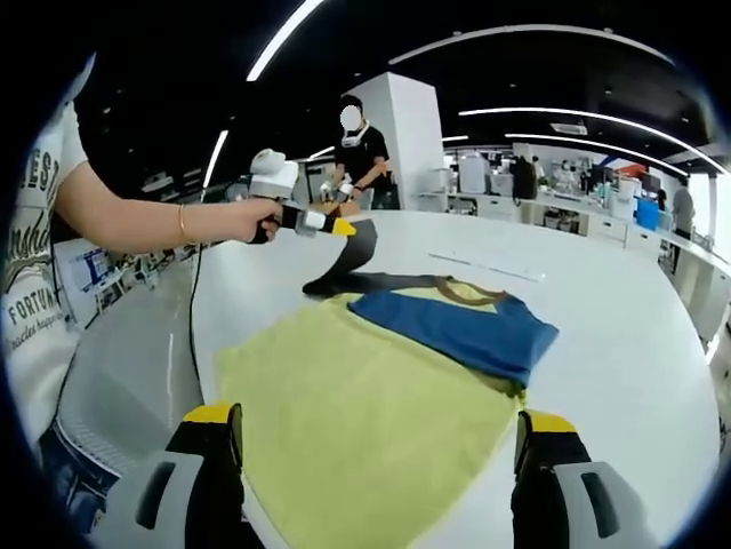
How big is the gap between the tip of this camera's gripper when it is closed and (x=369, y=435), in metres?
0.099

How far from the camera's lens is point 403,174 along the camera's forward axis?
2.598m

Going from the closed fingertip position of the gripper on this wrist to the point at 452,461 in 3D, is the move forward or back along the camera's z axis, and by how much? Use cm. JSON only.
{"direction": "forward", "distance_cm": 3.1}

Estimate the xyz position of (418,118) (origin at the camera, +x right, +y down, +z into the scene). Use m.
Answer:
(0.544, -2.296, 2.450)

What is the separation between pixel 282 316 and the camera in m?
0.411

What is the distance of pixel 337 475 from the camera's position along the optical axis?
160 mm

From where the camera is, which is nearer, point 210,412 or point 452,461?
point 210,412

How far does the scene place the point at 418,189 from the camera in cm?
279.3

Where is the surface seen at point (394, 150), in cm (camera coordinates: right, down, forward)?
(21.9, -174.2, 248.6)

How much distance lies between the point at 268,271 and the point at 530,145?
22.249 feet

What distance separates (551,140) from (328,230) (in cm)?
678.9

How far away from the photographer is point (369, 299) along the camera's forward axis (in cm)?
41.5

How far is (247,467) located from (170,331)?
0.440 metres

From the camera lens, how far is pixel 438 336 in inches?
12.02

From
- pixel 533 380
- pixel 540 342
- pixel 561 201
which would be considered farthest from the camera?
pixel 561 201

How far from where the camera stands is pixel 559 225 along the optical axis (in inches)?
134.67

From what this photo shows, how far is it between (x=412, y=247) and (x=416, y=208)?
7.927 ft

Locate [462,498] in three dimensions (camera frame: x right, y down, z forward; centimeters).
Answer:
(6.5, 15.1, 12.7)

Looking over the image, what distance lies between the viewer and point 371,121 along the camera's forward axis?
248.5cm

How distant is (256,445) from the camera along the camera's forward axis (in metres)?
0.185

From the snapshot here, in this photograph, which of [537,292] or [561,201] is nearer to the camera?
[537,292]

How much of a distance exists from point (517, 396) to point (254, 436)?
0.272m

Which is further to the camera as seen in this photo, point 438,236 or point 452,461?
point 438,236

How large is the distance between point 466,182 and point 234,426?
8.689 feet

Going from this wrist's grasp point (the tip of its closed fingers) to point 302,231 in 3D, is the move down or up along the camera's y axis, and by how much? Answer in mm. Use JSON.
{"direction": "up", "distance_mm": 153}

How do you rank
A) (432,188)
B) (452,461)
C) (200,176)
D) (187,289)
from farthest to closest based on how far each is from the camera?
1. (200,176)
2. (432,188)
3. (187,289)
4. (452,461)

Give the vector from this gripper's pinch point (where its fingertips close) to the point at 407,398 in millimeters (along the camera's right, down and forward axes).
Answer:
(20, 47, 101)
